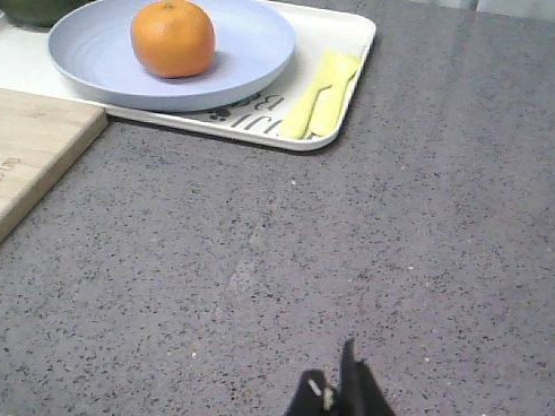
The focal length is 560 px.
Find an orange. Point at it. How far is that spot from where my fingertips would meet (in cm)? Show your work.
Where the fingertips would meet: pixel (340, 410), depth: about 11.7 cm
Orange: pixel (173, 31), depth: about 49.0 cm
Forward = object depth - fingertip depth = 49.0 - 11.7 = 37.3 cm
Right of the fingertips: about -13.7 cm
Down from the fingertips: about -23.0 cm
Straight-line distance = sqrt(forward^2 + right^2 + down^2) = sqrt(37.3^2 + (-13.7)^2 + (-23.0)^2) = 45.9 cm
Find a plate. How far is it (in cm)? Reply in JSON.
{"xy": [89, 42], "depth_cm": 56.3}
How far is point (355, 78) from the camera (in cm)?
53.9
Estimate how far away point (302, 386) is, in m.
0.105
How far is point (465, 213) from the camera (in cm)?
42.0
